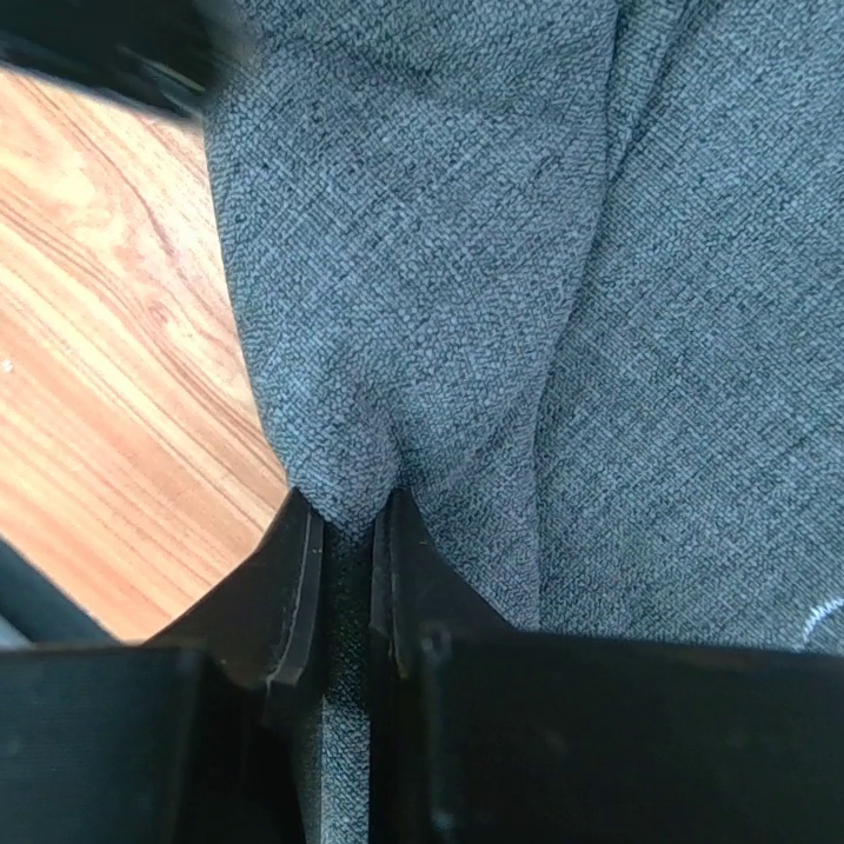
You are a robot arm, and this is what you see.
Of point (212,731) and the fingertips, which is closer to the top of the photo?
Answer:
The fingertips.
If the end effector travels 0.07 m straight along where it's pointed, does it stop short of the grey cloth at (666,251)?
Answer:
No.
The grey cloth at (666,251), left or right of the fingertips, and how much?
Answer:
Right 6.1 cm.
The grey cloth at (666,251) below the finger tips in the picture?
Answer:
No.
